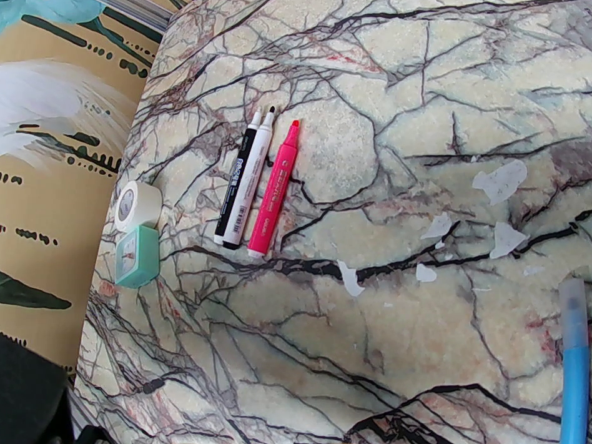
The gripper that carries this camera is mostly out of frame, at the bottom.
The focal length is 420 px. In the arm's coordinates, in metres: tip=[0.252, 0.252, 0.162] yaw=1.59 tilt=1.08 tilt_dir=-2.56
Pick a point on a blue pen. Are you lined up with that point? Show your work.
Blue pen: pixel (572, 291)
Going straight down, the gripper lands at: (479, 383)
Offset right in the picture ≈ 0.061 m
Offset up in the picture ≈ 0.039 m
Picture right, in the arm's axes = (cos(yaw), sin(yaw)) = (cos(1.59), sin(1.59)) = (-0.019, 1.000)
Picture up, in the arm's axes = (-sin(yaw), cos(yaw)) = (-1.000, -0.019)
Move = offset right × picture right + offset up × picture up = 0.061 × (-0.019, 1.000) + 0.039 × (-1.000, -0.019) = (-0.040, 0.060) m
New position = tip + move = (0.252, 0.252) + (-0.040, 0.060) = (0.212, 0.312) m
Length of the move = √((-0.040)² + 0.060²) = 0.072 m
Lined up (within 0.02 m)? 0.072 ≥ 0.02, so no
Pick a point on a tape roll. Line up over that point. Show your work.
Tape roll: pixel (140, 200)
Going straight down, the gripper lands at: (479, 383)
Offset right in the picture ≈ -0.359 m
Offset up in the picture ≈ 0.218 m
Picture right, in the arm's axes = (cos(yaw), sin(yaw)) = (cos(1.59), sin(1.59)) = (-0.019, 1.000)
Picture up, in the arm's axes = (-sin(yaw), cos(yaw)) = (-1.000, -0.019)
Move = offset right × picture right + offset up × picture up = -0.359 × (-0.019, 1.000) + 0.218 × (-1.000, -0.019) = (-0.211, -0.363) m
New position = tip + move = (0.252, 0.252) + (-0.211, -0.363) = (0.041, -0.111) m
Length of the move = √((-0.211)² + (-0.363)²) = 0.420 m
Lined up before moving (within 0.02 m)? 0.420 ≥ 0.02, so no
